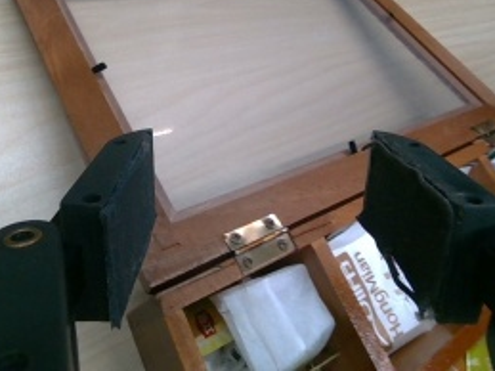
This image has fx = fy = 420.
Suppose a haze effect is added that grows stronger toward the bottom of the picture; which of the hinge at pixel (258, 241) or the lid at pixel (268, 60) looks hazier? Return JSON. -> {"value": "the hinge"}
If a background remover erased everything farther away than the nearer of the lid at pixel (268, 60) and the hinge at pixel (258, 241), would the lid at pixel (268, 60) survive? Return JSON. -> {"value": "no"}
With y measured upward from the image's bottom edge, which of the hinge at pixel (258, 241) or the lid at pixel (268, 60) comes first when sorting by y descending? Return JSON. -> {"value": "the lid"}
